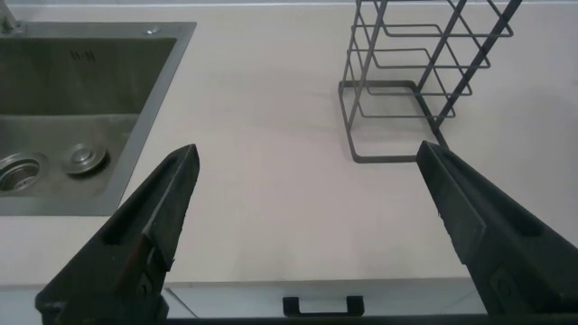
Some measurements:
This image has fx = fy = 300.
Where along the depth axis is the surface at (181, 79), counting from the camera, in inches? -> The camera is 17.2in from the surface at (181, 79).
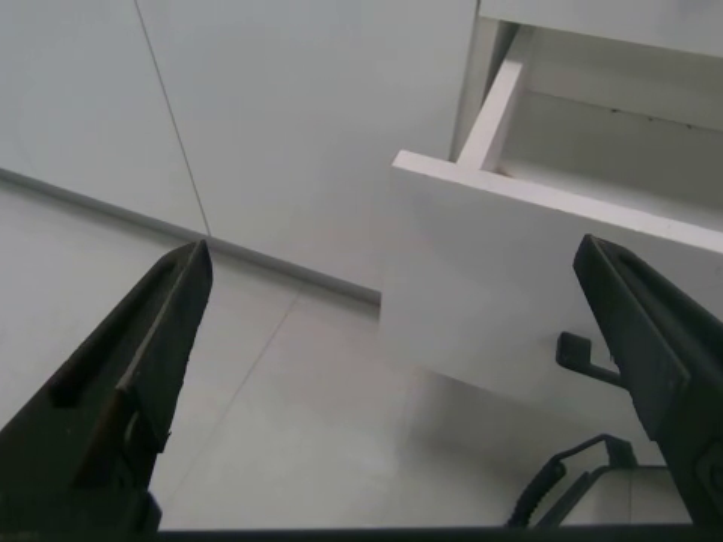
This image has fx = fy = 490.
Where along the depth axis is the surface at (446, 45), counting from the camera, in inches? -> The camera is 18.2in from the surface at (446, 45).
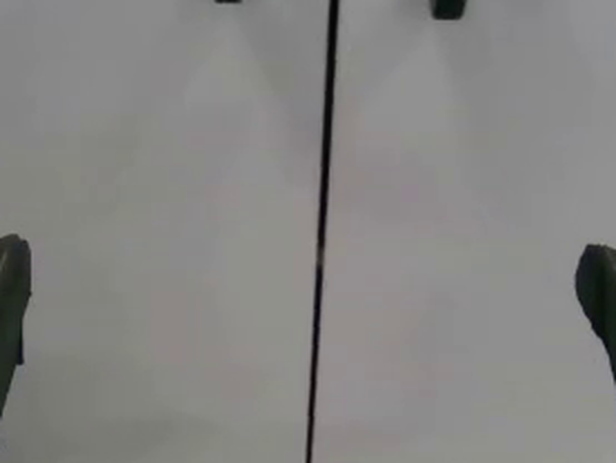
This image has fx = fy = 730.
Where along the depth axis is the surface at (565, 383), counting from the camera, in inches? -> The camera is 16.6in from the surface at (565, 383).
